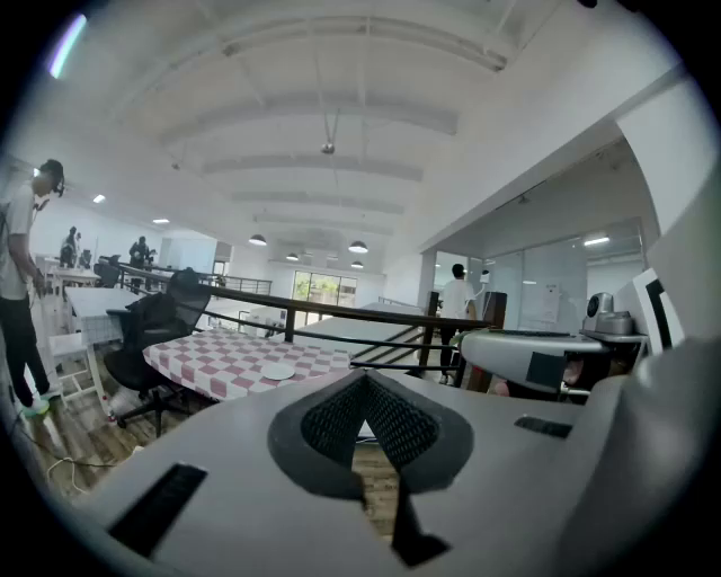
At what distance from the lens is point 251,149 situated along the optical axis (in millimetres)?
2308

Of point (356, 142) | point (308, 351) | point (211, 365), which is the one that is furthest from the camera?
point (356, 142)

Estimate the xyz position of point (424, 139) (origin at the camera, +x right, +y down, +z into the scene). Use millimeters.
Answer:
(994, -2342, 2081)

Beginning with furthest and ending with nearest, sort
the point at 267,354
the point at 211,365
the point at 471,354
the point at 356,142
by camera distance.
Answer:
1. the point at 356,142
2. the point at 267,354
3. the point at 211,365
4. the point at 471,354

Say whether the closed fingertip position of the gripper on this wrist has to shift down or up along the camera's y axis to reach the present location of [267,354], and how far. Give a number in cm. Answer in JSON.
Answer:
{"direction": "down", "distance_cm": 29.2}

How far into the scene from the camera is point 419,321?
1.130 m

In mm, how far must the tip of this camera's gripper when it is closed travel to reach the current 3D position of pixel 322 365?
809

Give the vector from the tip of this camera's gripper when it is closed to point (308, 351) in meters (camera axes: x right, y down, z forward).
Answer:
(-0.322, 0.325, 0.842)

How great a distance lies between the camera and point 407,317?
114.3 cm

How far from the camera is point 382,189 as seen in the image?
347.6cm

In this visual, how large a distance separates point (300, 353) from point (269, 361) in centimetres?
20.1

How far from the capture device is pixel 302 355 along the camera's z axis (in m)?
0.873

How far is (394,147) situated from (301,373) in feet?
10.852

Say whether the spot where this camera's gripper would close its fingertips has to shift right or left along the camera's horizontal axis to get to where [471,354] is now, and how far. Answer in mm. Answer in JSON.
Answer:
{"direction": "right", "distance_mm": 80}

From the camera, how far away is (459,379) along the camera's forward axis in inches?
44.82

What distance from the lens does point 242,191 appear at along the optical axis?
3467mm

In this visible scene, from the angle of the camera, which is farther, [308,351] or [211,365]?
[308,351]

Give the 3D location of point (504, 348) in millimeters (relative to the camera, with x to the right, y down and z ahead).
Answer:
(97, 41, 91)

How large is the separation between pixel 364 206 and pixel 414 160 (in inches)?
67.94

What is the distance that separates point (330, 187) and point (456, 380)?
410.9cm

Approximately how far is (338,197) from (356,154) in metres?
1.379

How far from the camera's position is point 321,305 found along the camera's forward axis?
3.686 feet

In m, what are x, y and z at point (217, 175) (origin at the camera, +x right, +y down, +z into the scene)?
(-3.271, -2.577, 2.772)

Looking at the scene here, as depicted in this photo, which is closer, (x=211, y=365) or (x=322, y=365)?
(x=211, y=365)

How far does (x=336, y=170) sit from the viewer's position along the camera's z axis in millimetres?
2988

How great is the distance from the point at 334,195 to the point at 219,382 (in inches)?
166.28
